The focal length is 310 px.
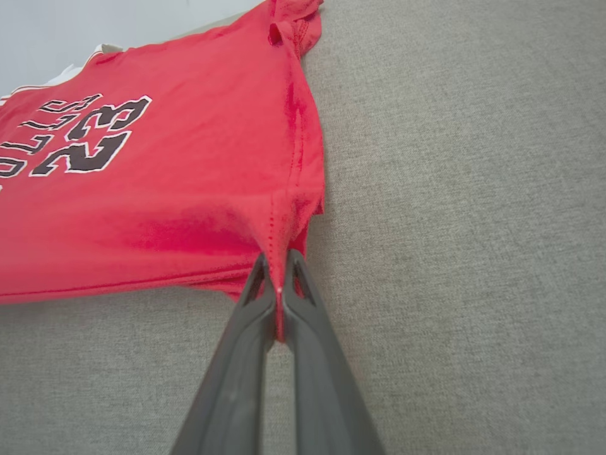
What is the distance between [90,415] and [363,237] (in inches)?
6.19

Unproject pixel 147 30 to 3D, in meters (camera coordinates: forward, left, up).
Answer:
(0.576, 0.287, 0.363)

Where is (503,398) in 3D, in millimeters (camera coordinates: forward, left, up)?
(108, -73, -62)

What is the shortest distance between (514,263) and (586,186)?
0.167 feet

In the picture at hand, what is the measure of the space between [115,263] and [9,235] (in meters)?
0.09

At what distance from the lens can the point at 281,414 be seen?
116mm

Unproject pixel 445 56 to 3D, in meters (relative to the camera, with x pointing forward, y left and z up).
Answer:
(0.209, -0.093, 0.111)

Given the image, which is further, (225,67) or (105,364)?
(225,67)

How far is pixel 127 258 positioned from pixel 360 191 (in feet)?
0.41

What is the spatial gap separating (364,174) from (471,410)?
11.6cm

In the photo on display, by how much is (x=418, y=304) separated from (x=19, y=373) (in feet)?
0.69

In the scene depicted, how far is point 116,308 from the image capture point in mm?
158

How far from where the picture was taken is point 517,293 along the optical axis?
0.12 metres

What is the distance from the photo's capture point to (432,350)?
0.12m

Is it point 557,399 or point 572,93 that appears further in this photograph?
point 572,93

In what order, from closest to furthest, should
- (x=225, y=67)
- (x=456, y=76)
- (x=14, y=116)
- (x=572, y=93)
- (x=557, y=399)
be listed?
(x=557, y=399) → (x=572, y=93) → (x=456, y=76) → (x=225, y=67) → (x=14, y=116)

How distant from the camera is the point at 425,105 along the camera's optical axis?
0.19 meters

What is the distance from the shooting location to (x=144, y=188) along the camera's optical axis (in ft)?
0.60

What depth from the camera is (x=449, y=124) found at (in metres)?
0.17

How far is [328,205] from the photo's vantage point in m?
0.16

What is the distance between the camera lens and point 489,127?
16.7cm

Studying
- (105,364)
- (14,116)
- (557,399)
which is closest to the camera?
(557,399)

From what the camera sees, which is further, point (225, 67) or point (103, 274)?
point (225, 67)
